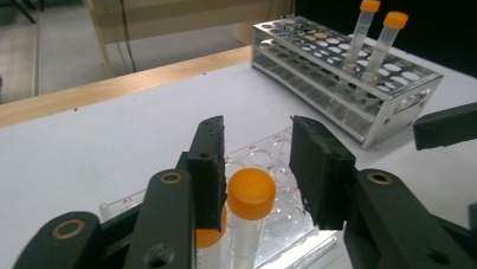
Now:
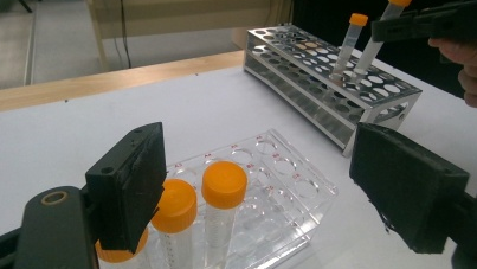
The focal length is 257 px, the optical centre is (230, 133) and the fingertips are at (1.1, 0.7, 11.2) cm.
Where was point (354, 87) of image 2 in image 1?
[370, 77]
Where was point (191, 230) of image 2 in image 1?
[219, 243]
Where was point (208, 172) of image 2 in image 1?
[234, 180]
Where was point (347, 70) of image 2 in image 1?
[361, 59]
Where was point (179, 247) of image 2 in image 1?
[208, 260]
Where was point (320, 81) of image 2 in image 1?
[332, 72]
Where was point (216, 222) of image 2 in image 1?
[242, 232]
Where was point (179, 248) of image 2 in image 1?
[208, 261]
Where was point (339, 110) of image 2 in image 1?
[354, 102]
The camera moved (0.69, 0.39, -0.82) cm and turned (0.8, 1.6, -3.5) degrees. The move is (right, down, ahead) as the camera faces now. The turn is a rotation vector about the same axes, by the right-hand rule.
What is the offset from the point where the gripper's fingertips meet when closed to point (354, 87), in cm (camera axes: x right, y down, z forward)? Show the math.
Same point in image 1: (370, 77)
Lens distortion: small
Without the rotation = (370, 77) rotated by (-0.8, -1.6, 3.5) degrees = (363, 90)
Disparity in x = 363 - 354 = 9 px, too small to triangulate
Depth: about 29.7 cm
Right of the camera = (x - centre x) * depth / focal length = (354 - 230) * 29.7 / 257 = 14.3 cm
Down from the camera = (y - centre y) * depth / focal length = (87 - 133) * 29.7 / 257 = -5.3 cm
From the fingertips = (right, down, depth) - fingertips = (14.3, -5.3, 29.7) - (1.1, 0.7, 11.2) = (13.2, -6.0, 18.5) cm
Between the fingers? no
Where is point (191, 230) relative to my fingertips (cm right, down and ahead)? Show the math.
Same point in image 1: (219, 243)
Lens distortion: small
Without the rotation = (219, 243) rotated by (-0.8, -1.6, 3.5) degrees = (205, 246)
Disparity in y = 246 - 230 = 16 px
Pixels from centre = 246 - 133 = 113 px
Depth = (focal length * move down - pixels from centre * move ahead) / disparity = (257 * 0.39 - 113 * (-0.82)) / 16 = (100.23 - (-92.66)) / 16 = 192.89 / 16 = 12.1 cm
Right of the camera = (x - centre x) * depth / focal length = (191 - 230) * 12.1 / 257 = -1.8 cm
Down from the camera = (y - centre y) * depth / focal length = (230 - 133) * 12.1 / 257 = 4.6 cm
From the fingertips = (right, down, depth) - fingertips = (-1.8, 4.6, 12.1) - (1.1, 0.7, 11.2) = (-2.9, 3.9, 0.9) cm
Between the fingers? no
